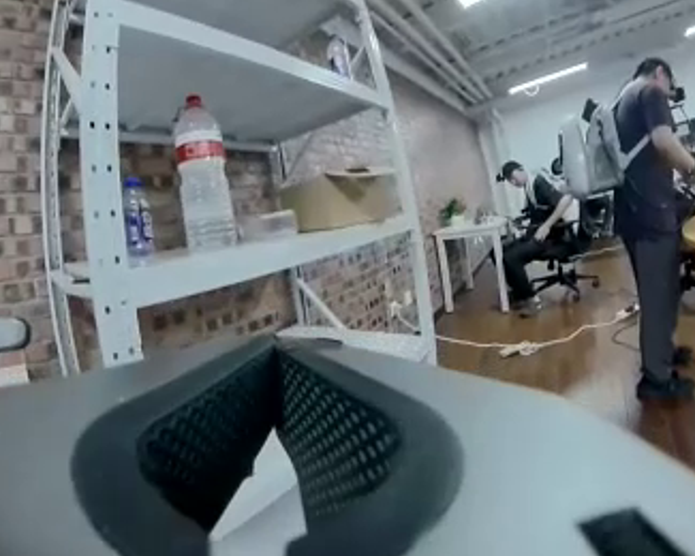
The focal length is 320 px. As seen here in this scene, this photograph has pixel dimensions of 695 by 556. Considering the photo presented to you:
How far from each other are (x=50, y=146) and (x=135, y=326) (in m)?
0.71

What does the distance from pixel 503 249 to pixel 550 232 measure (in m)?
0.43

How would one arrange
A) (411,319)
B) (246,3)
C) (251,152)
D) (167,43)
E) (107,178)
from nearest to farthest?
1. (107,178)
2. (167,43)
3. (246,3)
4. (251,152)
5. (411,319)

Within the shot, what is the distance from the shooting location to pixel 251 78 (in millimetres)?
615

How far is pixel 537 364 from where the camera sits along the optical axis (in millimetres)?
1940

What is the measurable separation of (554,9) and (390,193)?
3964 mm

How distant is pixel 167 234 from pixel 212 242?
569 millimetres

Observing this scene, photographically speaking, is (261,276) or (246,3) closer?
(246,3)

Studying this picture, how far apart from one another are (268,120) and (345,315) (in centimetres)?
117.0

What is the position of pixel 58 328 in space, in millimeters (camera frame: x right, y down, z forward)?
(-748, 192, 683)

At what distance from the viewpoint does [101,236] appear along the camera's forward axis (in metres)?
0.32

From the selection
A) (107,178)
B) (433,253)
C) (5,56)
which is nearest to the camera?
(107,178)

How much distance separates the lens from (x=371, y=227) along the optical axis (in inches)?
33.17

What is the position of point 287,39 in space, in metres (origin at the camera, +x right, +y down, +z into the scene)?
(-0.222, -1.004, 1.108)

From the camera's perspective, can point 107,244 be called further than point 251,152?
No

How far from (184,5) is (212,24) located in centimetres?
16.9

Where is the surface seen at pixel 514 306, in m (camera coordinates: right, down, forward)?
(1.437, 0.298, 2.845)

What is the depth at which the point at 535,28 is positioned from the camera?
3.07 meters

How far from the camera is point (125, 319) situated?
13.90 inches

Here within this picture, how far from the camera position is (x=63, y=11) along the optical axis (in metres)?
0.52

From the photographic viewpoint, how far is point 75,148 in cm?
69.8

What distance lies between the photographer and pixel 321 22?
1.02 m

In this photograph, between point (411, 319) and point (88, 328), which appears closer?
point (88, 328)
